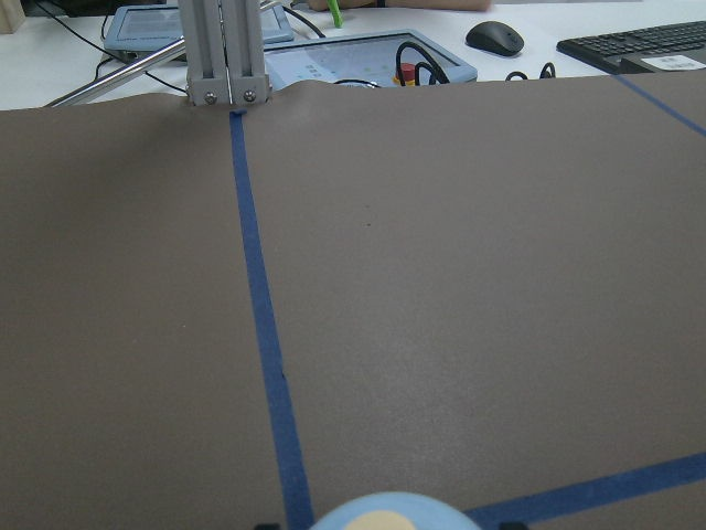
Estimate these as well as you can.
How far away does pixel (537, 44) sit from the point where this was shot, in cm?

about 91.2 centimeters

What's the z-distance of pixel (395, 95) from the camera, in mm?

about 474 millimeters

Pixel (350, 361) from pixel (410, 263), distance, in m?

about 0.080 meters

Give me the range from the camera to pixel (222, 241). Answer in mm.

about 305 millimeters

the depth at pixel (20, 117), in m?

about 0.420 meters

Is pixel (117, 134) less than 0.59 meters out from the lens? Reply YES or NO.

YES

